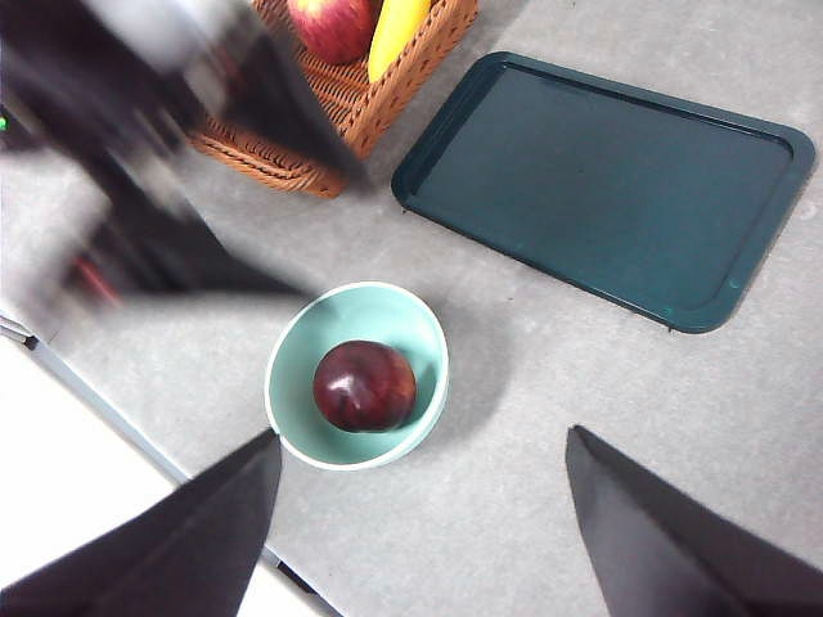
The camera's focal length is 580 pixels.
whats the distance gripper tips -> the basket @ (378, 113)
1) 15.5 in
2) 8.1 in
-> 1
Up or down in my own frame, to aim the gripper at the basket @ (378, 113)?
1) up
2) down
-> 1
